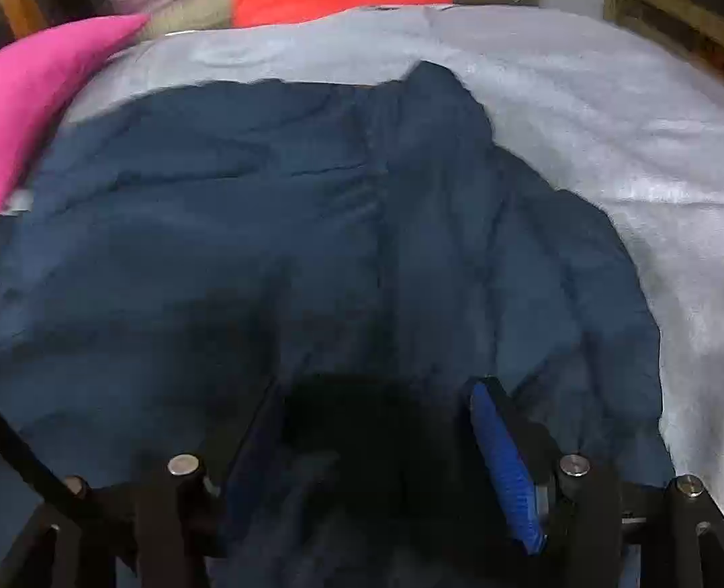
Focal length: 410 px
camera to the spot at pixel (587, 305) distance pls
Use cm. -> Approx. 13.2 centimetres.
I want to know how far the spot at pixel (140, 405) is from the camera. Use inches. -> Approx. 4.6 inches.
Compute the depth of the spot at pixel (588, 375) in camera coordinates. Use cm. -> Approx. 11.4 centimetres.
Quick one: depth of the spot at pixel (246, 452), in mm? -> Approx. 82 millimetres.
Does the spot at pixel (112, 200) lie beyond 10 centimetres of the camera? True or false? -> True.
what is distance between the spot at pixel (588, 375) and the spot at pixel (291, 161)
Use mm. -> Approx. 160 millimetres.
